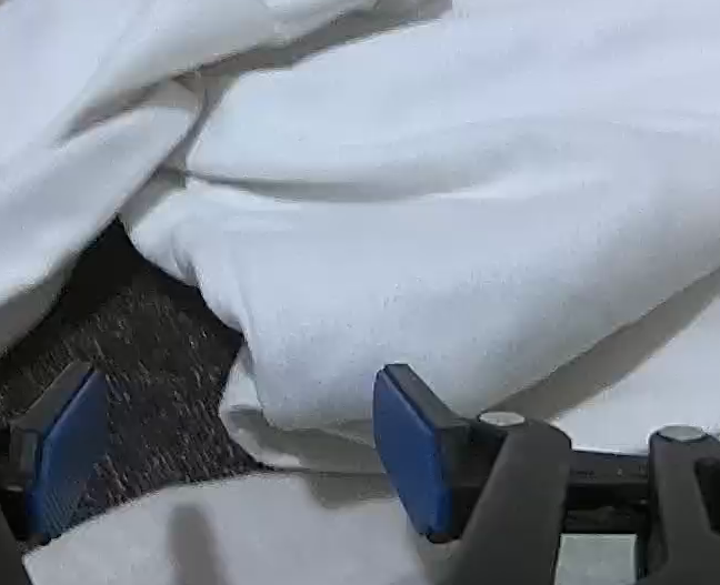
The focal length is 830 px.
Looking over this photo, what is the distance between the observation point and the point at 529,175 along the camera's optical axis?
8.31 inches

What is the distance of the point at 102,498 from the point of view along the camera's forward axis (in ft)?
0.682

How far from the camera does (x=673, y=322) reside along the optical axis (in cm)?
22.7

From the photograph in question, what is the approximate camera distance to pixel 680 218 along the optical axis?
0.668 ft

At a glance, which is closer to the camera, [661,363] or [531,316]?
[531,316]

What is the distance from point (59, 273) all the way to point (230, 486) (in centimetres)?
8.6

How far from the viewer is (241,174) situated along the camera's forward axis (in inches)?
9.63

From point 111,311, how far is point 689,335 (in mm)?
172

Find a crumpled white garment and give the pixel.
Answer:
(556, 123)

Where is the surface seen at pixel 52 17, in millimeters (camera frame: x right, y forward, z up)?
(-113, 281, 102)

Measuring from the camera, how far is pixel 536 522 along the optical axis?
84mm

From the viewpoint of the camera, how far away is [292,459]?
0.686 feet

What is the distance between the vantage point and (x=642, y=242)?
0.198m

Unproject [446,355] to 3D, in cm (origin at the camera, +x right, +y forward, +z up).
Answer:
(1.9, 18.4, -1.4)

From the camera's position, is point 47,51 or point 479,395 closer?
point 479,395

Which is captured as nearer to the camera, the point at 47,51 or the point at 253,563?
the point at 253,563

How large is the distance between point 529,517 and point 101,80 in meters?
0.207
